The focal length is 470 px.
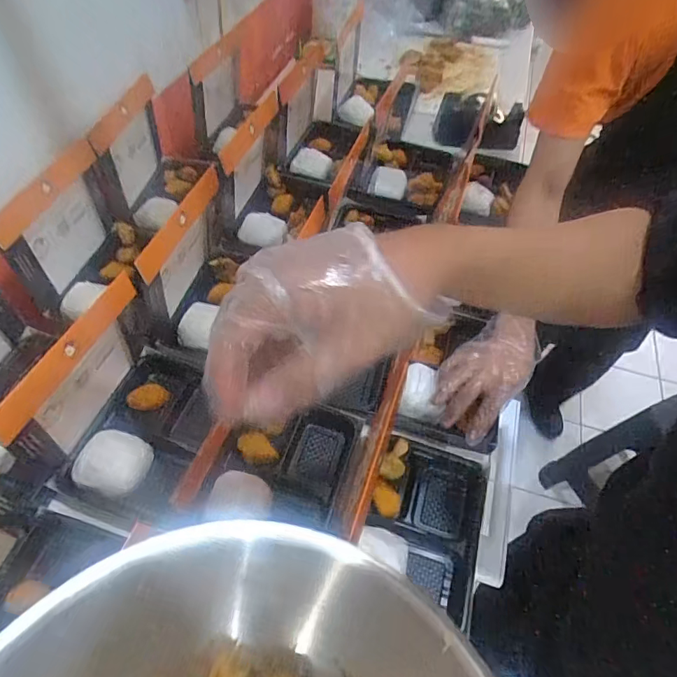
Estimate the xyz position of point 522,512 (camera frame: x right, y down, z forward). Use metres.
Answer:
(0.576, 0.543, 1.466)

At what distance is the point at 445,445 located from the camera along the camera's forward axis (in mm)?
654

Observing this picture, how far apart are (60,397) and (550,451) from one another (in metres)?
1.63

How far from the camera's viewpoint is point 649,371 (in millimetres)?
1621

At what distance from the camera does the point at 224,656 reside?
0.28 meters

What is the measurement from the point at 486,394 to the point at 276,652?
453 millimetres

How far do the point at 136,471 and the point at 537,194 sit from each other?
2.730 ft

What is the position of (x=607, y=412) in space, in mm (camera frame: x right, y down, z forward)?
(958, 265, 1670)

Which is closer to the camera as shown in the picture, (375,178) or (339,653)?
(339,653)

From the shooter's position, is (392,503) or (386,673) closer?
(386,673)

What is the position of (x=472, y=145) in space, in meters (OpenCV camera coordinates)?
(0.354, -0.512, 1.241)

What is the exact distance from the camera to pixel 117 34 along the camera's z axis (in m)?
0.84

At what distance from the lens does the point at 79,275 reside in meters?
0.75

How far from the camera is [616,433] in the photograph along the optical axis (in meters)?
1.28

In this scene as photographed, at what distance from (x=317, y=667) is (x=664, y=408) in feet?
4.14

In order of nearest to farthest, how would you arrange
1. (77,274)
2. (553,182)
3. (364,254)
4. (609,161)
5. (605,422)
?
(364,254) < (609,161) < (77,274) < (553,182) < (605,422)

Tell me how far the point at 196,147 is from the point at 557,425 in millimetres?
1447

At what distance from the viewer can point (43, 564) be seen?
536 mm

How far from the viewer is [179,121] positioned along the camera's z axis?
0.98 meters

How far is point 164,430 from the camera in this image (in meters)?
0.64

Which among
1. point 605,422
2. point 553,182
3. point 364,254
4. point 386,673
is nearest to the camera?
point 364,254

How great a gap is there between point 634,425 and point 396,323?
4.197 ft

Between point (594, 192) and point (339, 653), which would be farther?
point (594, 192)
